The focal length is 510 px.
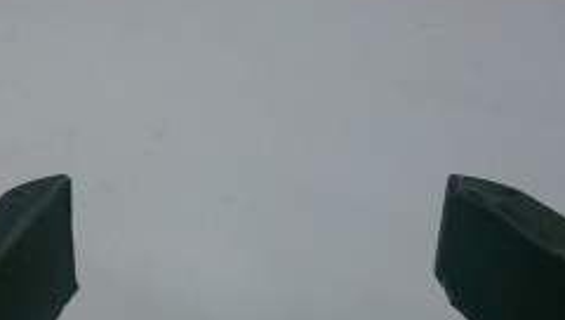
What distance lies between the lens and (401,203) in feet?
0.75

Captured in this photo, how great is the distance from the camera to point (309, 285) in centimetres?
19.4

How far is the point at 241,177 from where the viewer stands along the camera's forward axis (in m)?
0.23

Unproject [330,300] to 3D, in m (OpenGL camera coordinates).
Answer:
(0.017, -0.051, -0.190)

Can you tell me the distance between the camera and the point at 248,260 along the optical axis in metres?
0.20

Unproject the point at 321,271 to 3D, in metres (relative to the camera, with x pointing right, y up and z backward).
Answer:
(0.014, -0.043, -0.199)

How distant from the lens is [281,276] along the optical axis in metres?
0.20

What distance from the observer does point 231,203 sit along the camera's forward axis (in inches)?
8.72

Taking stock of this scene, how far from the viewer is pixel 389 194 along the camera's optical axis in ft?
0.76

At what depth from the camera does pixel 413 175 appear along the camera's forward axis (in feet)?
0.79

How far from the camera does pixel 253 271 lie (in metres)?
0.20

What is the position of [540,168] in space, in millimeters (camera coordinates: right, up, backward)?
(114, -4, -248)

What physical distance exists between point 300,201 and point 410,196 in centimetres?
4.8
